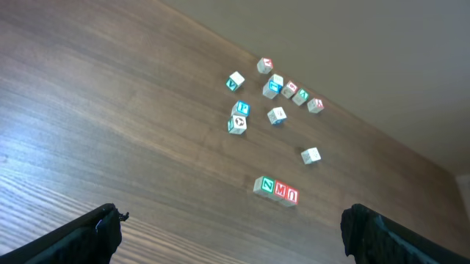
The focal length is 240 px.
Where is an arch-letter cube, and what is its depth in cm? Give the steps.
Pixel: (236, 80)
Endpoints: (228, 88), (241, 75)
Size in the image = √((241 − 228)² + (88 − 75)²) = 18 px
Actual size ≈ 4.4 cm
Depth = focal length × actual size / size in the image = 240 × 4.4 / 18 = 58.7 cm
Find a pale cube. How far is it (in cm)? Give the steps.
Pixel: (237, 121)
Endpoints: (228, 124), (246, 124)
Size in the image = 246 − 228 = 18 px
Actual size ≈ 4.0 cm
Depth = focal length × actual size / size in the image = 240 × 4.0 / 18 = 53.3 cm
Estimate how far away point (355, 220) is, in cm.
9.1
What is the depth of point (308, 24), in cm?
56.8
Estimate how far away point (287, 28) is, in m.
0.592
